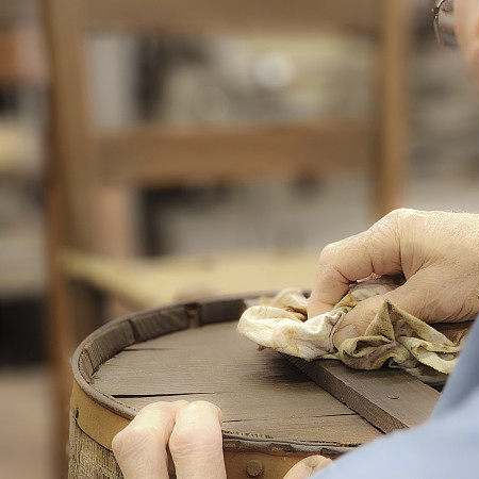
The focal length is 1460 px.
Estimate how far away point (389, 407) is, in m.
0.97
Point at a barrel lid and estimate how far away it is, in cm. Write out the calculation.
Position in the image: (214, 378)
Endpoints: (86, 337), (380, 433)
Span in pixels = sqrt((380 - 86)^2 + (433 - 337)^2) = 309 px
Actual span ≈ 22.2 cm
Distance = focal length * actual span / span in pixels = 1460 * 22.2 / 309 = 104.9 cm
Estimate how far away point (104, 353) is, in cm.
108.7
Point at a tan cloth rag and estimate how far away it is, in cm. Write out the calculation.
Position in the image: (361, 350)
Endpoints: (242, 316), (459, 350)
Span in pixels = sqrt((459 - 242)^2 + (350 - 316)^2) = 220 px
Actual span ≈ 15.9 cm
Distance = focal length * actual span / span in pixels = 1460 * 15.9 / 220 = 105.5 cm
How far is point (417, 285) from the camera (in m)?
1.09
